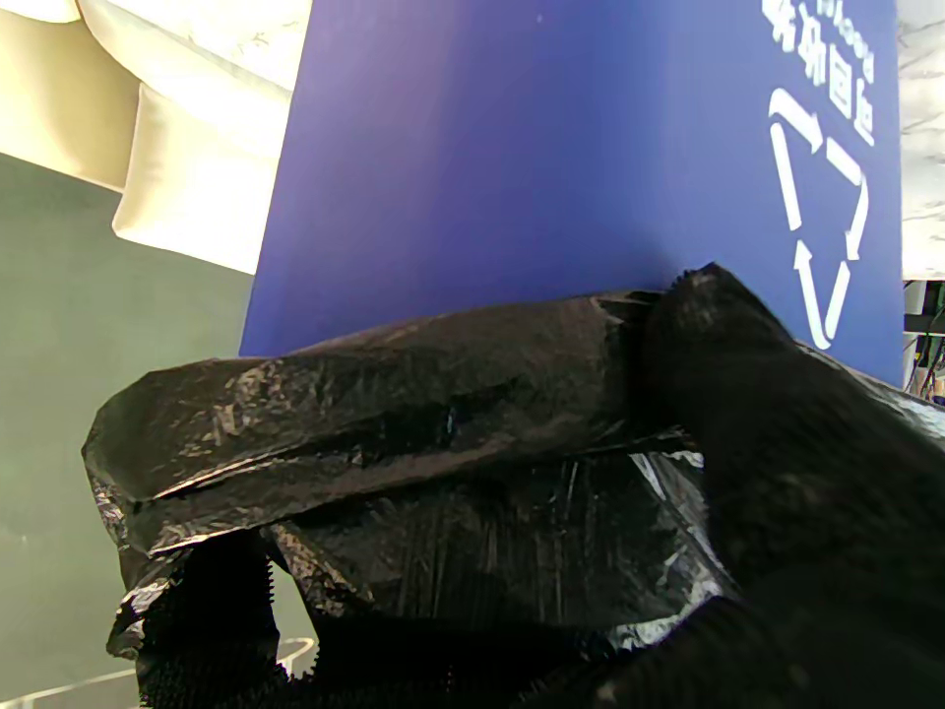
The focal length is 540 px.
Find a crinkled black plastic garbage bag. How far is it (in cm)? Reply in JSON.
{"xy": [459, 483], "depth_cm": 8.8}
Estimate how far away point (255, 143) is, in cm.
60.5
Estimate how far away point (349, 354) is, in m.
0.085
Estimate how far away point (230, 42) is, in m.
0.390
